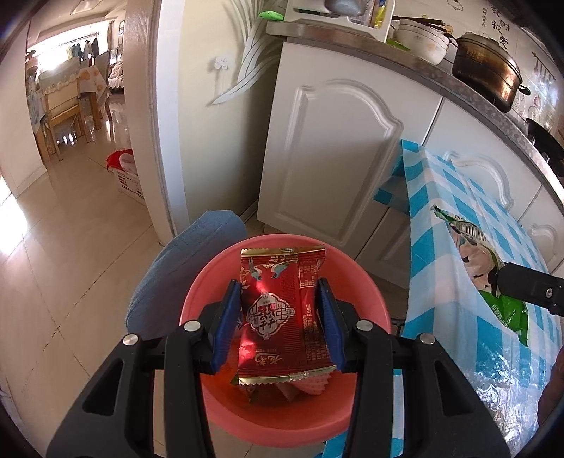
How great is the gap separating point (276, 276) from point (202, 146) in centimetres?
47.6

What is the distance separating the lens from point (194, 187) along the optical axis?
54.1 cm

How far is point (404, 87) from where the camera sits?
34.2 centimetres

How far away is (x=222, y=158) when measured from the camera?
1.945 feet

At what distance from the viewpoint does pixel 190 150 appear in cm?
45.4

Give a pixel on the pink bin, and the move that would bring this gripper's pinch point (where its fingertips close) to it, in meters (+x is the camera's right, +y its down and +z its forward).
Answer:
[367,282], offset (0.101, 0.025, 0.097)

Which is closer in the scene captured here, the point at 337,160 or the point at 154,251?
the point at 337,160

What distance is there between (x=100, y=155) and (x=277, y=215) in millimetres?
1614

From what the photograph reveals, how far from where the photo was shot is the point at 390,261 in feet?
2.19

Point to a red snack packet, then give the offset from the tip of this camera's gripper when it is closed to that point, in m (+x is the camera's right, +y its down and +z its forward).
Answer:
(282, 316), offset (0.002, 0.012, -0.020)

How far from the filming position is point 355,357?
0.211 ft

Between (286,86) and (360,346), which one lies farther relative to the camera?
(286,86)

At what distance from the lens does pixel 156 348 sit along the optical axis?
6.8 centimetres

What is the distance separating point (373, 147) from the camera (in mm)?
473

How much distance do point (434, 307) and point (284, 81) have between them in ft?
1.84

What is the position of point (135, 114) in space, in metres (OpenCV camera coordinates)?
(-0.317, -0.256, 0.349)

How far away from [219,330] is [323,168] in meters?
0.56

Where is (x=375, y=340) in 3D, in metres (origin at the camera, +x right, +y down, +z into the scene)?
(0.036, 0.041, 0.067)

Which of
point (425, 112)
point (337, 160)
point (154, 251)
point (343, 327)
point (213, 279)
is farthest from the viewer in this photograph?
point (154, 251)
